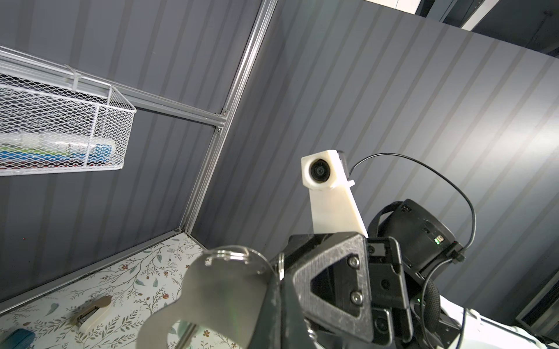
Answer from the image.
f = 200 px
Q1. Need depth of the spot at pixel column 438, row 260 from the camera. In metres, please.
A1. 0.190

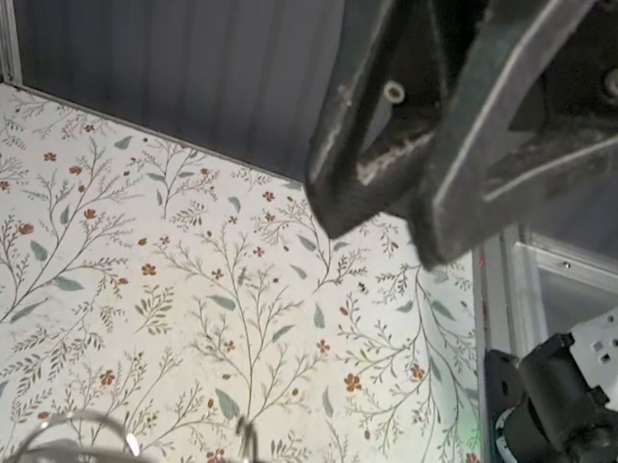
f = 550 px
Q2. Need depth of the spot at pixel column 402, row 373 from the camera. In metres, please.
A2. 0.632

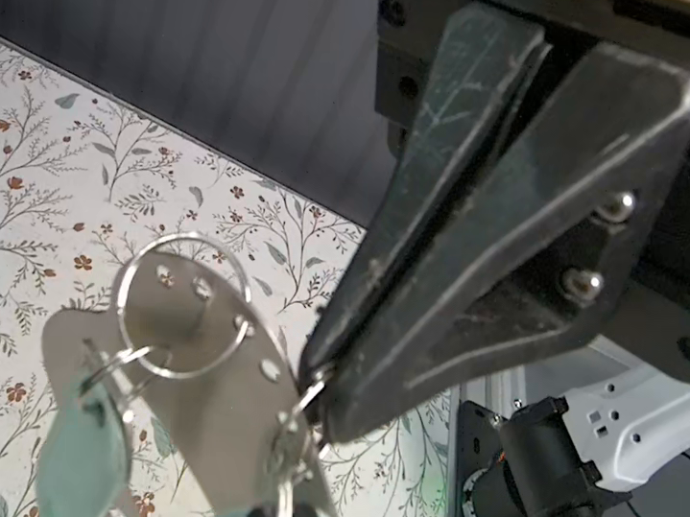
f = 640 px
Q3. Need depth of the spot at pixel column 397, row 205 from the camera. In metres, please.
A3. 0.115

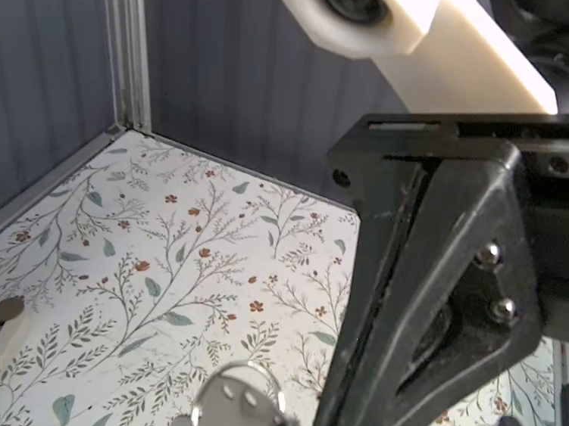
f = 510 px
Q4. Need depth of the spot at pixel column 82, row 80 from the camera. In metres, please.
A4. 0.811

